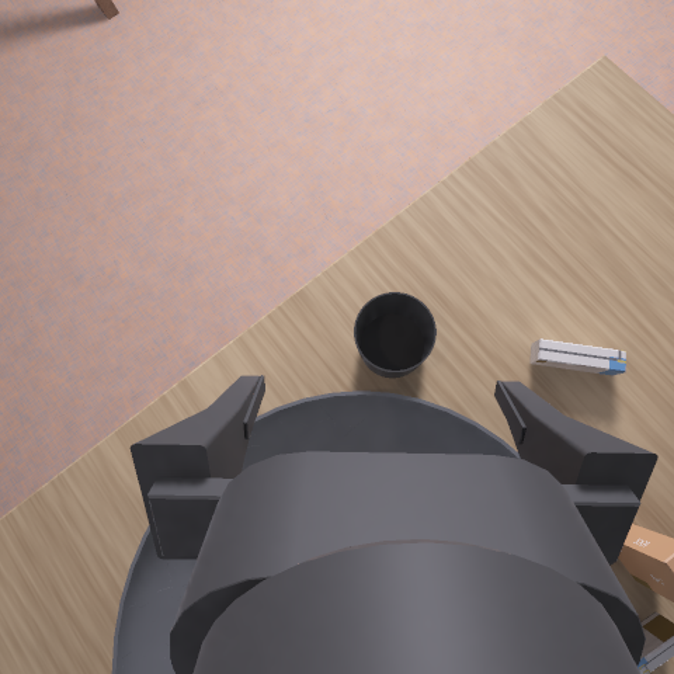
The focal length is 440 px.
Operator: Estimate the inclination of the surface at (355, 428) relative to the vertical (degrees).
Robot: about 62°
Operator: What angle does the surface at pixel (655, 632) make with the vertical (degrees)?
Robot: about 0°
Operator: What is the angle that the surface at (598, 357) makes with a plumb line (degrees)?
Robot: about 90°
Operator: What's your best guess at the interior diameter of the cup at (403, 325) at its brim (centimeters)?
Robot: about 4.9 centimetres
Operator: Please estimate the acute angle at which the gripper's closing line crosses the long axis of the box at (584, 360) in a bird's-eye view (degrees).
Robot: about 8°
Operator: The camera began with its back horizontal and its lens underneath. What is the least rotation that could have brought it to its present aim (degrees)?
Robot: about 13°
